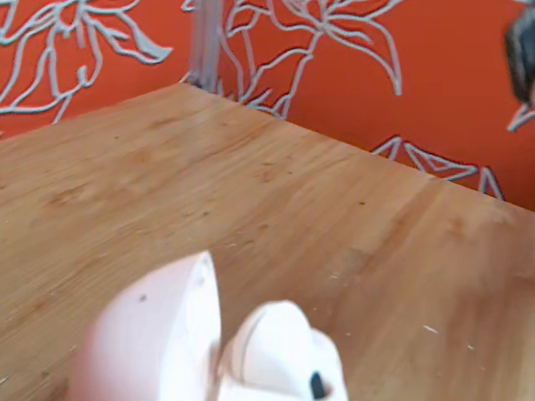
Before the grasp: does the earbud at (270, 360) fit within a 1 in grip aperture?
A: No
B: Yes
B
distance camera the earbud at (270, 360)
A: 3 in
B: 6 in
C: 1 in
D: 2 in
A
